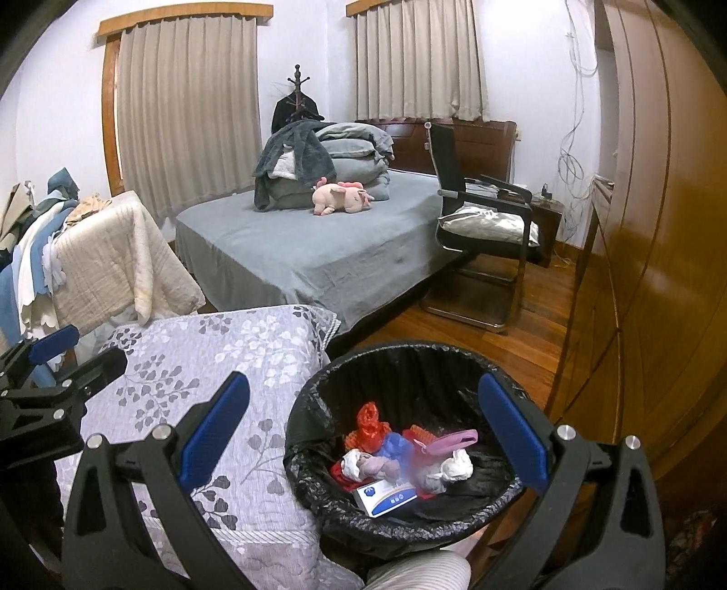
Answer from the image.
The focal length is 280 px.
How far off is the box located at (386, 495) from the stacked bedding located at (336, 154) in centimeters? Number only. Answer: 157.6
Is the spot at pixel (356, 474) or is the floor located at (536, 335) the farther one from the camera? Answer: floor located at (536, 335)
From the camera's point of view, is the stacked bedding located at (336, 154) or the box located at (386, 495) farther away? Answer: stacked bedding
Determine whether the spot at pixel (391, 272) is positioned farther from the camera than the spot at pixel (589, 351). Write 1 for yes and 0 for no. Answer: 1
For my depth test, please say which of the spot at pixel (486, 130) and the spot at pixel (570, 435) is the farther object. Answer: spot at pixel (486, 130)
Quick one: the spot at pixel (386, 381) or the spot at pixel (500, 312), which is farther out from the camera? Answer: spot at pixel (500, 312)
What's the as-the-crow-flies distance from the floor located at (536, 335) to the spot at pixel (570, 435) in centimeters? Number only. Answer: 141.5
